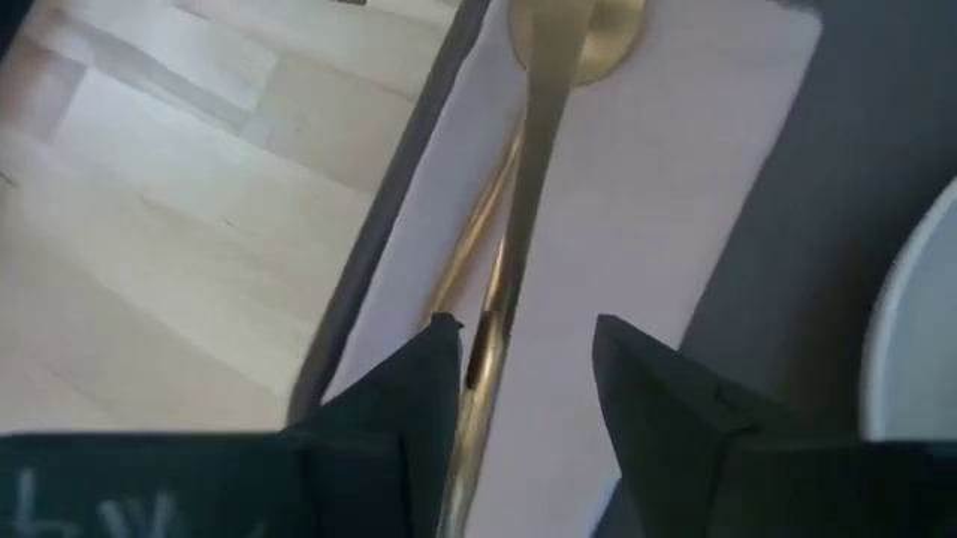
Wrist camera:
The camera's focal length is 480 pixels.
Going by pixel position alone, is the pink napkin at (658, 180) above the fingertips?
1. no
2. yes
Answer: 2
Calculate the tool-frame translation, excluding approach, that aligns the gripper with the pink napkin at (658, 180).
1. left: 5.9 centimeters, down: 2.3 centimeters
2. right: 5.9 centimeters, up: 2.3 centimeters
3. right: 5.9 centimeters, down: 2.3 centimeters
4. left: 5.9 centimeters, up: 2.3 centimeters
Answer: 2
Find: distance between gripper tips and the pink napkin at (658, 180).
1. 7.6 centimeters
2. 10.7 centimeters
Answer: 2
